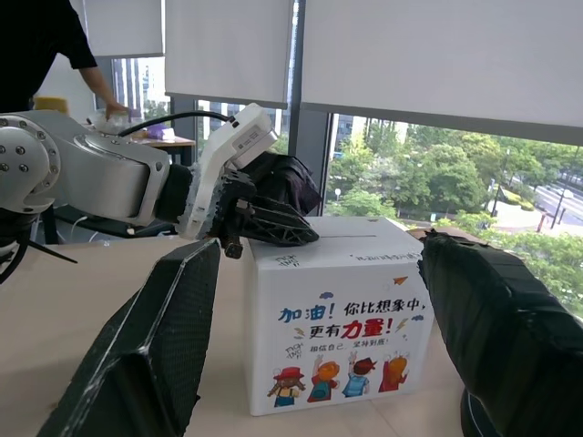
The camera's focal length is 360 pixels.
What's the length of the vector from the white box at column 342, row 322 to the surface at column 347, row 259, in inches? about 2.0 inches
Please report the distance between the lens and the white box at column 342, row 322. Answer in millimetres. about 274 millimetres
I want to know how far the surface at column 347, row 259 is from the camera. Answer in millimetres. about 268 millimetres
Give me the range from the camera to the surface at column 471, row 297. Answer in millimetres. about 74 millimetres
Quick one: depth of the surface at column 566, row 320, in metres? about 0.061 metres
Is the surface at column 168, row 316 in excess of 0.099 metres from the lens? no
